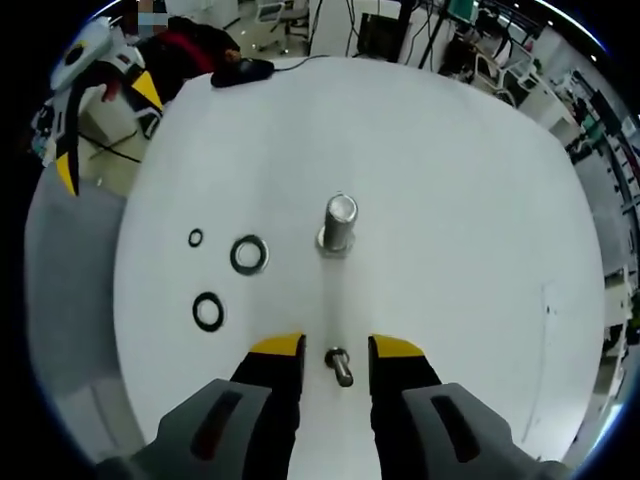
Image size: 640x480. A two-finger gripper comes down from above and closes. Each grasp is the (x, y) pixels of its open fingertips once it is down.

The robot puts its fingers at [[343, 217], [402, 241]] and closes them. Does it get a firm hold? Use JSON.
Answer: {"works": false, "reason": "finger_hits_object"}

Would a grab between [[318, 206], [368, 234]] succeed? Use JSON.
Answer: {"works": true}

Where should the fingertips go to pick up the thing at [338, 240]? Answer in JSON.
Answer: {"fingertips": [[334, 194], [345, 263]]}

